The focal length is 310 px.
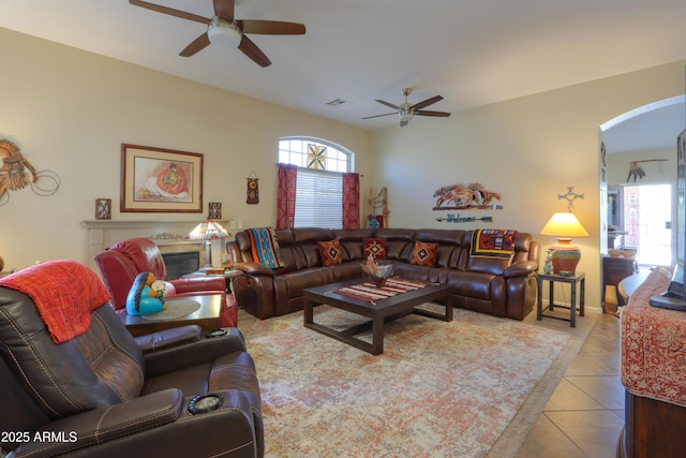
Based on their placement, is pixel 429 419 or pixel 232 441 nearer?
pixel 232 441

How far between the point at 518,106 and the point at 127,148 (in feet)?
17.2

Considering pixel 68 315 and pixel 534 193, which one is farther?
pixel 534 193

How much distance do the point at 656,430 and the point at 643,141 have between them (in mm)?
7438

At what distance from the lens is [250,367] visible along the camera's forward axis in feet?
5.36

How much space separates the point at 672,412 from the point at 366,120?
5494mm

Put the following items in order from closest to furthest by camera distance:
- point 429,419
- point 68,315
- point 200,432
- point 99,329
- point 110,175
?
point 200,432 → point 68,315 → point 99,329 → point 429,419 → point 110,175

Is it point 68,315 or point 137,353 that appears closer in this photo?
point 68,315

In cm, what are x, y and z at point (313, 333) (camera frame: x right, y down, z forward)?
(-31, 108, 328)

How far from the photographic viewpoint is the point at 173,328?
1.90m

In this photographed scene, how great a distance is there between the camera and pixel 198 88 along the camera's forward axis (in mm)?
4191

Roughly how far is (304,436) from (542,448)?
127 centimetres

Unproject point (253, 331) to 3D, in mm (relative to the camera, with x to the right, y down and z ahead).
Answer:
(-942, 1083, 3312)

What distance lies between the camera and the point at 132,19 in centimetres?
282

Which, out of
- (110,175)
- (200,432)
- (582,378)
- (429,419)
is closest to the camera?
(200,432)

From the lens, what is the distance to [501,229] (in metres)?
4.84

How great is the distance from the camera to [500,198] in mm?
4852

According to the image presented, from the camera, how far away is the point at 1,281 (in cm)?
105

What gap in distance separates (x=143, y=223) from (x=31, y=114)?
4.68 feet

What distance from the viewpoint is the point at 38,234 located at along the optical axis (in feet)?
10.4

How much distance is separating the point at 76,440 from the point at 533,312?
447cm

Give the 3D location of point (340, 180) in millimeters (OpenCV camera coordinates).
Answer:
(-52, -931, 6074)

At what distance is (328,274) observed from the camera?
441 cm
